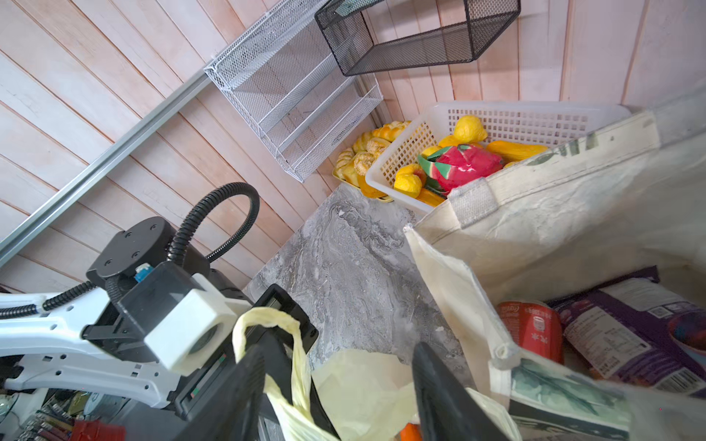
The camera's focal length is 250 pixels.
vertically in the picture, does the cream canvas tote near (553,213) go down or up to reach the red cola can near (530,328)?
Down.
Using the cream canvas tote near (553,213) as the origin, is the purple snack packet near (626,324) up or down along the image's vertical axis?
Down.
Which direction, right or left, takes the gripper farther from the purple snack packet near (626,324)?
Left.
